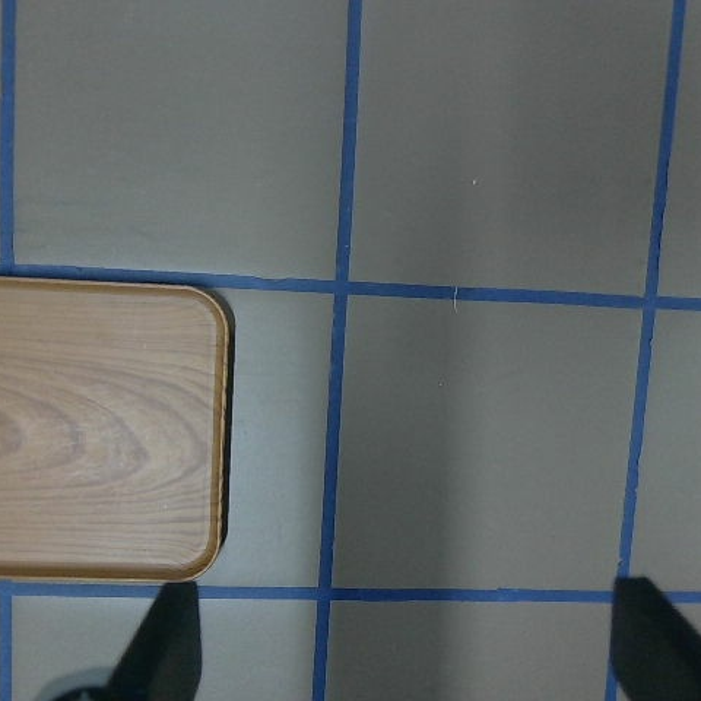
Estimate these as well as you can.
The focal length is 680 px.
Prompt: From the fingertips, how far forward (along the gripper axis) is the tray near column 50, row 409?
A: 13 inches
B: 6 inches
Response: A

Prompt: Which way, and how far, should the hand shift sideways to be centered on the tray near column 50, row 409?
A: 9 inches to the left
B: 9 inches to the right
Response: A

